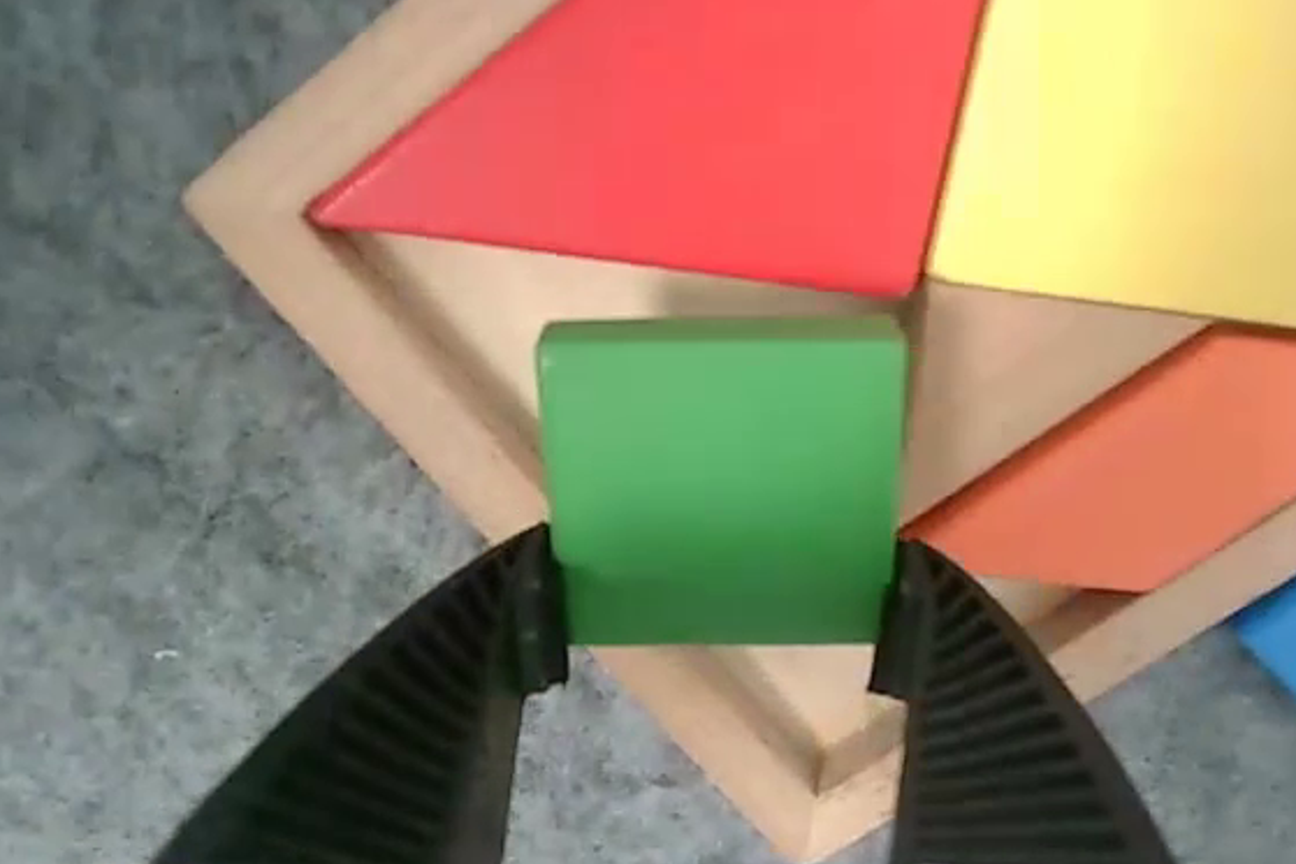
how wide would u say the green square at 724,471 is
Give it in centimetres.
I'd estimate 3.8 centimetres.

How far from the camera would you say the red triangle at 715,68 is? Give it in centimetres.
Estimated at 11.4 centimetres.

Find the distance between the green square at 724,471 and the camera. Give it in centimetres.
Approximately 11.1 centimetres.

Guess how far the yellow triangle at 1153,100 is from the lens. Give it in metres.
0.115 metres.

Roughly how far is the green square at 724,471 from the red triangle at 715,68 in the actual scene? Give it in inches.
Around 1.7 inches.

